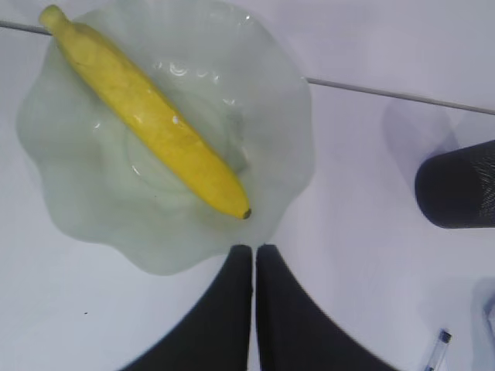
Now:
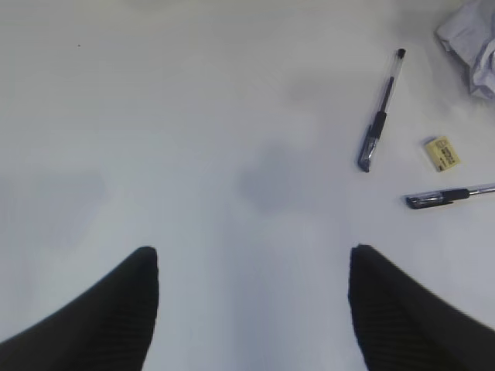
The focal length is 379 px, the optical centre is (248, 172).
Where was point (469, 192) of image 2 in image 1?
out of view
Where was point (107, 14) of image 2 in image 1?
[124, 270]
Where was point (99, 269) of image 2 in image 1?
out of view
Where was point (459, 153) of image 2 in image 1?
out of view
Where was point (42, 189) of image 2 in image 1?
out of view
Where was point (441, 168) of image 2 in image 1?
out of view
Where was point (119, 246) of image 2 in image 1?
out of view
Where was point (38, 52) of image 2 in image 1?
[29, 324]
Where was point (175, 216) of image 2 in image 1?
out of view
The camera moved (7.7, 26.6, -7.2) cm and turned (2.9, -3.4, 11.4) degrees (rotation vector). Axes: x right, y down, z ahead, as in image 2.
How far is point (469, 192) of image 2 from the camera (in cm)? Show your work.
Match in image 1: out of view, so can't triangulate
Depth by eye: about 39.5 cm
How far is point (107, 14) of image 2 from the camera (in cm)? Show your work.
Match in image 1: (124, 270)
Lens distortion: small
Corrected for the turn = (124, 270) rotated by (-2.9, 3.4, -11.4) degrees = (170, 309)
Parallax in y = 309 - 14 = 295 px
Pixels from centre = 309 - 172 = 137 px
Depth = (focal length * move down - pixels from centre * move ahead) / parallax = (379 * 26.6 - 137 * (-7.2)) / 295 = (10081.4 - (-986.4)) / 295 = 11067.8 / 295 = 37.5 cm
